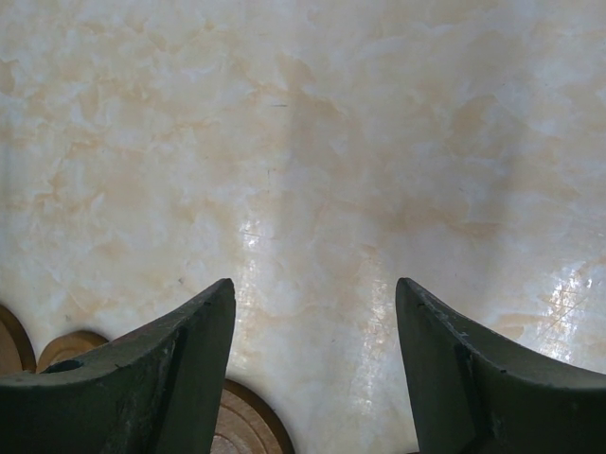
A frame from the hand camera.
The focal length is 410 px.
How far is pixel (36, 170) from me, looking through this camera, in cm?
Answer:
Around 33.6 cm
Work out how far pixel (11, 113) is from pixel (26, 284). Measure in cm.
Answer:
Around 14.1 cm
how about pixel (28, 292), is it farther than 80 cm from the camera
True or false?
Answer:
False
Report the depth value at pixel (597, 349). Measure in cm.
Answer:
Around 17.9 cm
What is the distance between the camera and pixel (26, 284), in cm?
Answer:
Around 35.7 cm
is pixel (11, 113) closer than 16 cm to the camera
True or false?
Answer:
False
